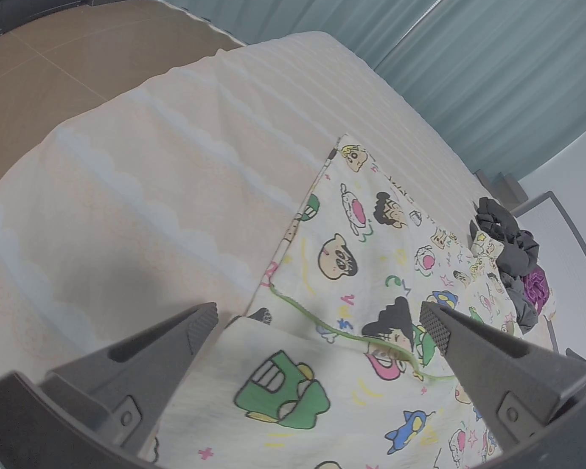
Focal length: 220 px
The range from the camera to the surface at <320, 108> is 31.1 cm.
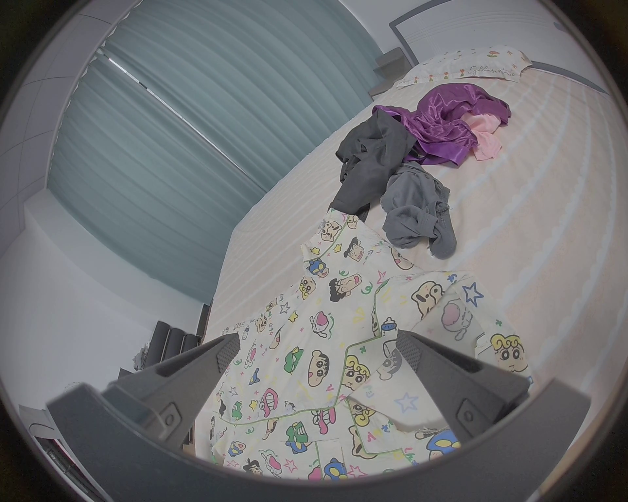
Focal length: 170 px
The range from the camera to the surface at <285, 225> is 59.7 cm.
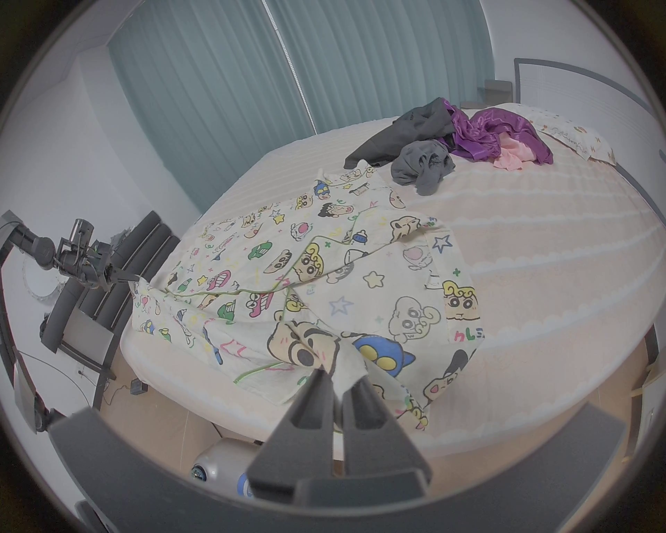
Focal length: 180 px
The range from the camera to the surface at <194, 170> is 153.8 cm.
